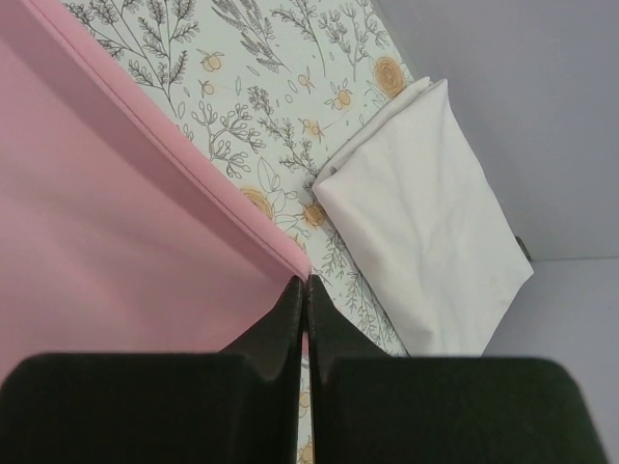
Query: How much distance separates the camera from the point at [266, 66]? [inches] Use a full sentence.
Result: The camera is separated from the point at [266, 66] by 11.8 in.
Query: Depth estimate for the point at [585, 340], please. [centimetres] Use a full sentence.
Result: The distance from the camera to the point at [585, 340] is 38.3 cm.
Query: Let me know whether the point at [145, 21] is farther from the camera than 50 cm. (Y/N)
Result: N
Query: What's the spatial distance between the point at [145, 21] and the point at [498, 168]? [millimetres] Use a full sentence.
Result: The direct distance between the point at [145, 21] and the point at [498, 168] works out to 374 mm.
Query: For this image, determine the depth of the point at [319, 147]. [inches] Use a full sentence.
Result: Relative to the camera, the point at [319, 147] sits at a depth of 12.6 in.
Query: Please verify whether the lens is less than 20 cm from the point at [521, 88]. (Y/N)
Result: N
